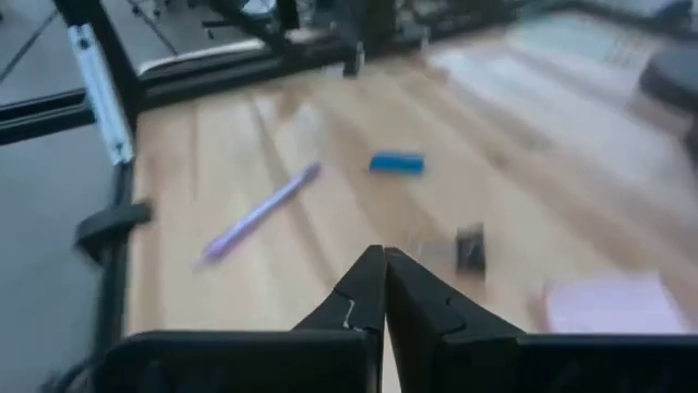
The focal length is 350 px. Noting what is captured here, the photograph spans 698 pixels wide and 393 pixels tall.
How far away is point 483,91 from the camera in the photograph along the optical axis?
1.416 feet

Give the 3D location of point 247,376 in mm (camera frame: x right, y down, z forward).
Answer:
(-11, 18, 36)

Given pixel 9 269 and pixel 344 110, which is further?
pixel 9 269

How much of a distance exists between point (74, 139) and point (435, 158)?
1.377 feet

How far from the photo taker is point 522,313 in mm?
221

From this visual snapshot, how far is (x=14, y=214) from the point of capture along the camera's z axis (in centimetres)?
152.8

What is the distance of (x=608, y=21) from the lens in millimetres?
571

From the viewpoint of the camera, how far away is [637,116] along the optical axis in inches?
14.55

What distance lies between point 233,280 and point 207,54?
411 millimetres

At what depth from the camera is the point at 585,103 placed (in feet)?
1.301

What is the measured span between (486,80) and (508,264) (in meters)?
0.293

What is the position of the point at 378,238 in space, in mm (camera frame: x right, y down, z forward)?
(22, 30, 274)

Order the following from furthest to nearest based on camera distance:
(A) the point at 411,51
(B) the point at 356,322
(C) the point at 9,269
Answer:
(C) the point at 9,269 > (A) the point at 411,51 > (B) the point at 356,322

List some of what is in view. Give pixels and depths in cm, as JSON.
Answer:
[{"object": "block", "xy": [395, 164], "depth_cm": 33.2}, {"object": "clip", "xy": [469, 250], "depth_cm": 25.0}, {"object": "pen", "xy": [262, 211], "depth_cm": 29.9}]

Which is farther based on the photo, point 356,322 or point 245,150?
point 245,150

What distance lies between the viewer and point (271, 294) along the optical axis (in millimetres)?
243

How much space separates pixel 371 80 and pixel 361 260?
1.371 feet

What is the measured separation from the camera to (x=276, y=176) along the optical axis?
0.337 meters
